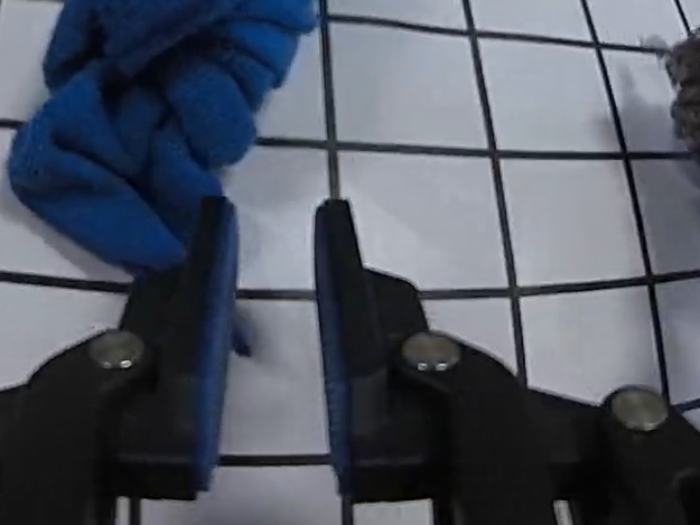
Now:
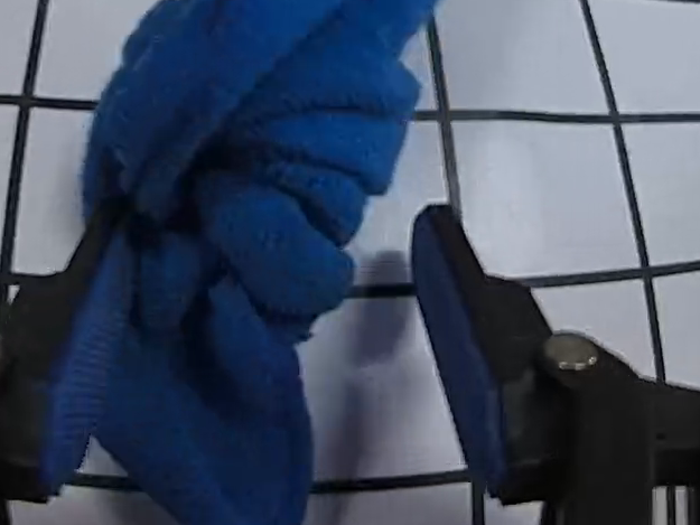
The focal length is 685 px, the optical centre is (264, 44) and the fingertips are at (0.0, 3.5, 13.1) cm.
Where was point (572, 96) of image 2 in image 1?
[434, 14]
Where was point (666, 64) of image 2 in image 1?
out of view
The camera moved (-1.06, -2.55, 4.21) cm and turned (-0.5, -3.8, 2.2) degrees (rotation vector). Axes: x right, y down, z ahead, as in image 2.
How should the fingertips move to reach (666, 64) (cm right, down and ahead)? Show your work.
Same point in image 1: out of view, so can't triangulate
Depth ≈ 15.8 cm
Right of the camera ≈ 10.6 cm
Down from the camera ≈ 0.5 cm
From the fingertips = (right, down, depth) - fingertips = (10.6, 0.5, 15.8) - (0.0, 3.5, 13.1) = (10.6, -3.0, 2.7) cm
Between the fingers? no
